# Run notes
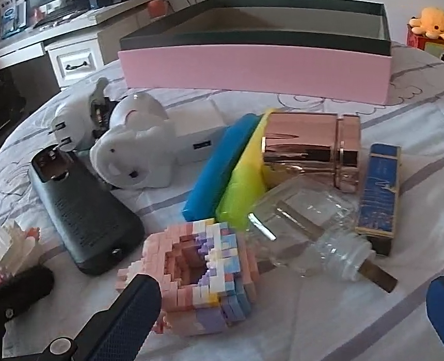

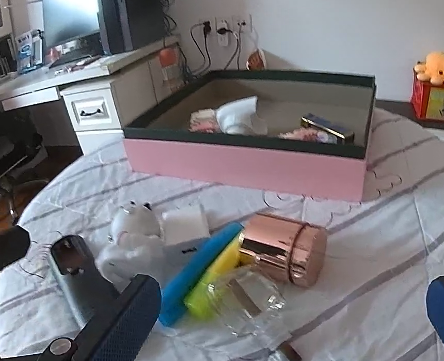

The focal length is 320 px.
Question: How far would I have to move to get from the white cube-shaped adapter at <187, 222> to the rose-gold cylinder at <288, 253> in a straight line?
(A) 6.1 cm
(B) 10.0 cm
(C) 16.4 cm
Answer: B

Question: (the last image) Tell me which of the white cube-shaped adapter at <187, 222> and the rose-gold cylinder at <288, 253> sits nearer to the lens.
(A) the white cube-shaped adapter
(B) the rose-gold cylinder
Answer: B

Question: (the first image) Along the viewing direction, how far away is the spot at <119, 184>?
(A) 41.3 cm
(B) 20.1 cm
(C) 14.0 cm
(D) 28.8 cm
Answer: B

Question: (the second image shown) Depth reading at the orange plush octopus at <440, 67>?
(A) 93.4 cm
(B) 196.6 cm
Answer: A

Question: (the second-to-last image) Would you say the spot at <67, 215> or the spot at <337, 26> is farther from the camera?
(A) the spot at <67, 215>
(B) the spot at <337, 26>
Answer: B

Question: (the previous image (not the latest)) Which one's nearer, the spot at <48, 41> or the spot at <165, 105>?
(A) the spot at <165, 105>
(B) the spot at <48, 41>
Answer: A

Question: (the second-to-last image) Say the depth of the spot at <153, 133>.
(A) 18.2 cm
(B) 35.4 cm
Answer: A

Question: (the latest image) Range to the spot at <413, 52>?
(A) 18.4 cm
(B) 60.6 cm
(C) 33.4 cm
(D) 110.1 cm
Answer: D

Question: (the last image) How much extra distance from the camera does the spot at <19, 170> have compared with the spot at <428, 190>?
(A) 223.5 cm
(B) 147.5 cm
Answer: B

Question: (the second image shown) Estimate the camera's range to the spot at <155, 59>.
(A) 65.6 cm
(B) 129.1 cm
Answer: B

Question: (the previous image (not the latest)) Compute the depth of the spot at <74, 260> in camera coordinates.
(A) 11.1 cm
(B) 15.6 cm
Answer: B

